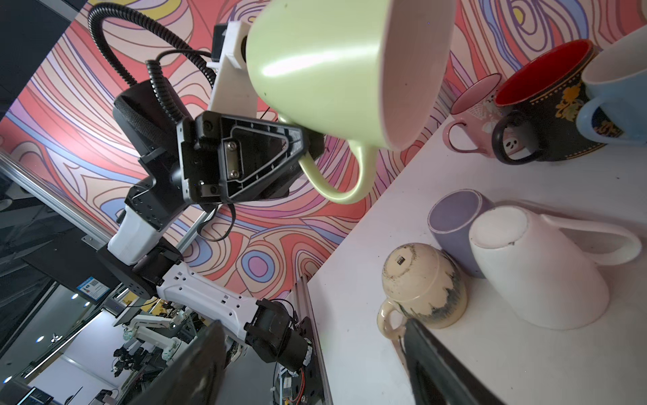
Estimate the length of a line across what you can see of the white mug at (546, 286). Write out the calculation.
True size ≈ 10.4 cm
Edges: (539, 326), (559, 217)
Apparent size = √((559 − 539)² + (326 − 217)²) = 111 px
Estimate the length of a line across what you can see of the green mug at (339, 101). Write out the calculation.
True size ≈ 10.4 cm
Edges: (265, 101), (434, 101)
Apparent size = 434 − 265 = 169 px
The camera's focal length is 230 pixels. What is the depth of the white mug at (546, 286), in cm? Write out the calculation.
Distance = focal length × true size ÷ apparent size = 230 × 10.4 ÷ 111 = 21.5 cm
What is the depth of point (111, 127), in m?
0.650
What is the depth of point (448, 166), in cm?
54.3
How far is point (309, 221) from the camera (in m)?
0.774
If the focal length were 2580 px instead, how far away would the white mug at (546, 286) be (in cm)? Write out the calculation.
Distance = focal length × true size ÷ apparent size = 2580 × 10.4 ÷ 111 = 241.7 cm
